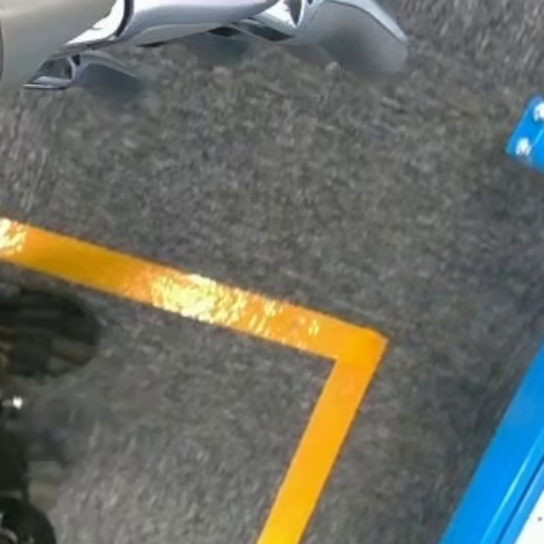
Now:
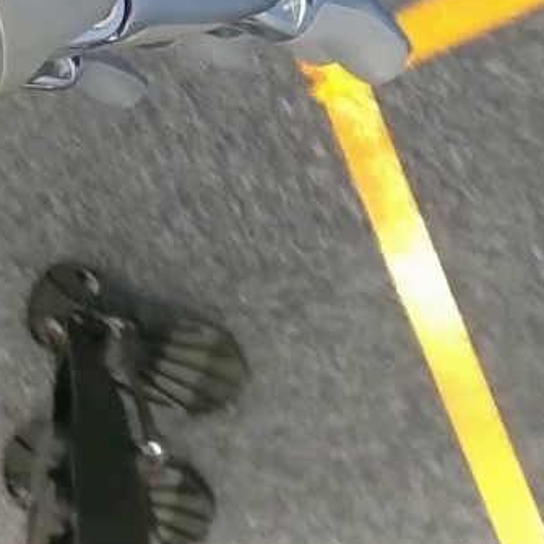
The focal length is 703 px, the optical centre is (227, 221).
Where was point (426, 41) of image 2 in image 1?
out of view
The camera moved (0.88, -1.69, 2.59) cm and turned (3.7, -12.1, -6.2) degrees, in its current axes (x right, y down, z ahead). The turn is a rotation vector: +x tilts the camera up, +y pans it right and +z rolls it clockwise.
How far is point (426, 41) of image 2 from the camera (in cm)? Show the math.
Match in image 1: out of view, so can't triangulate
Depth ≈ 32.5 cm
